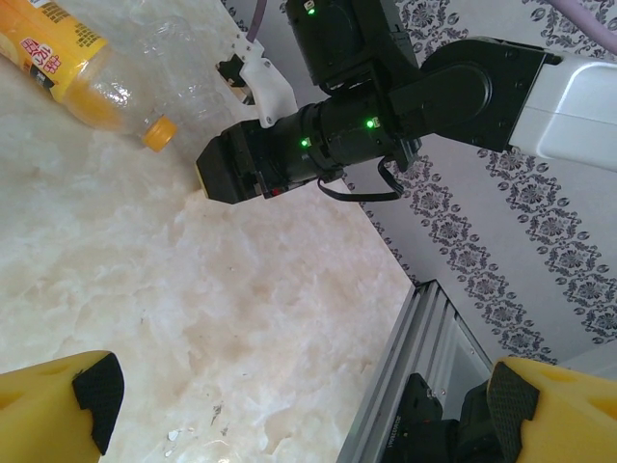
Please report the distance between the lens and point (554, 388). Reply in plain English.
The estimated depth of point (554, 388) from the camera is 7.3 cm.

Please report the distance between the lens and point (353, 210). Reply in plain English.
The estimated depth of point (353, 210) from the camera is 57.6 cm.

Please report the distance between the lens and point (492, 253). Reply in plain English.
The estimated depth of point (492, 253) from the camera is 61.2 cm.

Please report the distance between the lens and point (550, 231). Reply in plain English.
The estimated depth of point (550, 231) from the camera is 55.8 cm.

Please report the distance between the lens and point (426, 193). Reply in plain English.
The estimated depth of point (426, 193) from the camera is 61.9 cm.

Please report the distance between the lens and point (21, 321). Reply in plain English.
The estimated depth of point (21, 321) from the camera is 23.7 cm.

